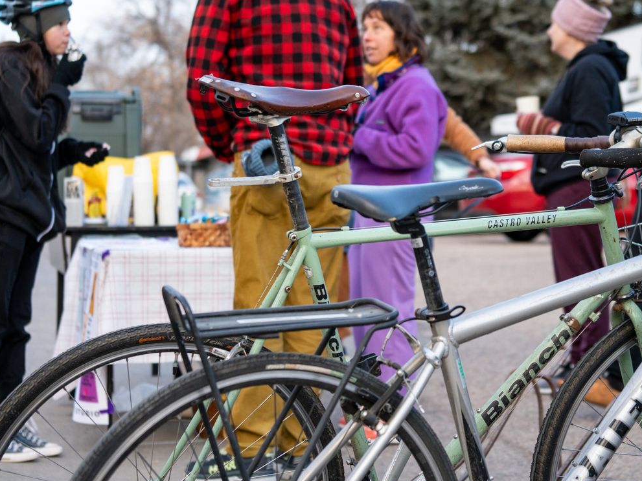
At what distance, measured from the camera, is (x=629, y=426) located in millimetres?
2450

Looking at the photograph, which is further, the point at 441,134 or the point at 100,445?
the point at 441,134

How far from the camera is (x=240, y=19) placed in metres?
3.59

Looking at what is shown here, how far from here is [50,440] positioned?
4229 mm

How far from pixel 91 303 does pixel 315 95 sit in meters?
2.08

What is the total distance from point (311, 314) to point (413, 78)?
8.65 feet

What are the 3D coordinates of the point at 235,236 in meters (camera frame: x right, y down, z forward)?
(-0.33, -0.01, 3.65)

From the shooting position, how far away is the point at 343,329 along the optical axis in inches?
259

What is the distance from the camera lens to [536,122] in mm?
4947

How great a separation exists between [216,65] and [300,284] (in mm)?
888

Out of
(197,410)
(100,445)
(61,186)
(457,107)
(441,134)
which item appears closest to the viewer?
(100,445)

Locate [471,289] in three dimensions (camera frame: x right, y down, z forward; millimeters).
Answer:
(1477, 482, 9264)

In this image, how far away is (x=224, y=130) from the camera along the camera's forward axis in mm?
3723

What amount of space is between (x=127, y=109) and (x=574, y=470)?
4.63 metres

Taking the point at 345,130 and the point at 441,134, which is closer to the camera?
the point at 345,130

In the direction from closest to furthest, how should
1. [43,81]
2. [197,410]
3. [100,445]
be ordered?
[100,445]
[197,410]
[43,81]

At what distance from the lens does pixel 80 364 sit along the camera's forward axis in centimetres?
227

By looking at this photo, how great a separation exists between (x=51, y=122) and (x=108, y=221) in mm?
1481

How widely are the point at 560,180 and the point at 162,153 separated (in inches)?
86.4

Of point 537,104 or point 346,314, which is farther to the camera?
point 537,104

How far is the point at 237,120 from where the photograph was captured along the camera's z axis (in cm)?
372

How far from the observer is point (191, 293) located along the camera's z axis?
4.33 metres

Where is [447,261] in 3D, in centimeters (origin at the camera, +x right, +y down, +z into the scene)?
(162, 26, 1206)
